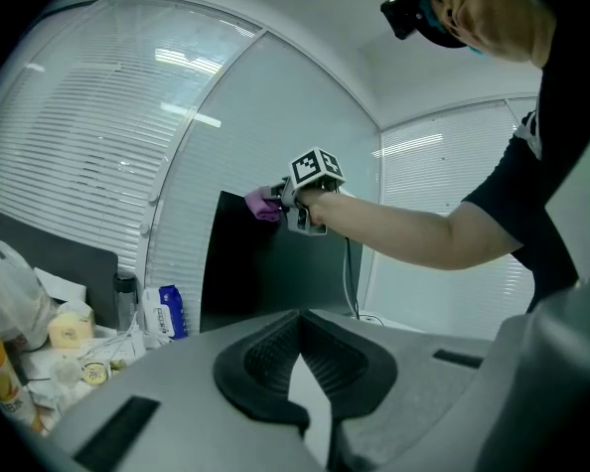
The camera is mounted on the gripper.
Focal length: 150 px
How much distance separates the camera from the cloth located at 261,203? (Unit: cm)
Approximately 37 centimeters.
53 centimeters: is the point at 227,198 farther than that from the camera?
no
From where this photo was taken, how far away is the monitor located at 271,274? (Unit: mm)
It's roughly 405 millimeters from the lens.
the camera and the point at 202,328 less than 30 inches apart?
yes
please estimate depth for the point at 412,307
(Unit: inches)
It's roughly 30 inches from the lens.
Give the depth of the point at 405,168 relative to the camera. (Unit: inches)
Roughly 38 inches.
